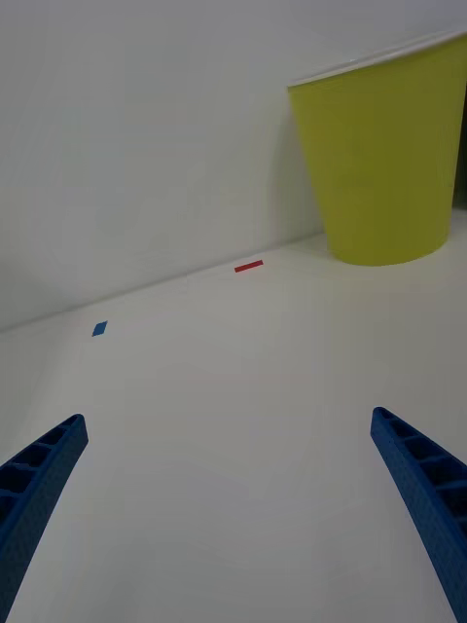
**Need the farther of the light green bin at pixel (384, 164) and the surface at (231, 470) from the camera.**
The light green bin at pixel (384, 164).

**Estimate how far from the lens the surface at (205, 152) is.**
0.551 m.

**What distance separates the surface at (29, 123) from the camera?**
0.511 m.

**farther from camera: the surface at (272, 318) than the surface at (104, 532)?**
Yes.

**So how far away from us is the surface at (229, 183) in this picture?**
0.578 m.

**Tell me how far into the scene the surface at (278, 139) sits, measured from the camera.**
0.552 m.

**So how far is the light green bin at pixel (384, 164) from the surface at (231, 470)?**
0.352 m.

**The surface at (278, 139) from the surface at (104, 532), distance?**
0.521 m.

